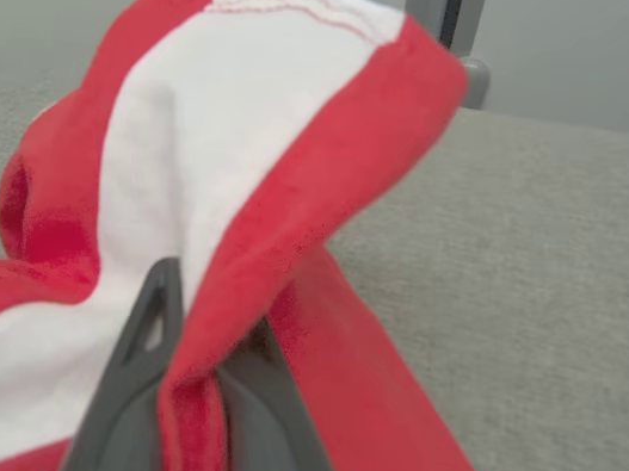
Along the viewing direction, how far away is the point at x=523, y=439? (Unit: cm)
About 16.7 cm from the camera.

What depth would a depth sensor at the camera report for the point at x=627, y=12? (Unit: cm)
Depth: 50.8 cm.

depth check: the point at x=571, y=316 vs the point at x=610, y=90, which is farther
the point at x=610, y=90

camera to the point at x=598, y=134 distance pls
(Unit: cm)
Roughly 30.1 cm.

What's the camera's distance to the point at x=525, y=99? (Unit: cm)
58.1 cm.

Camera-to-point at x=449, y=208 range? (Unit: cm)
The depth is 23.8 cm.

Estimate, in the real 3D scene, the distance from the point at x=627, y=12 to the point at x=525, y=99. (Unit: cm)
10.3 cm or so.

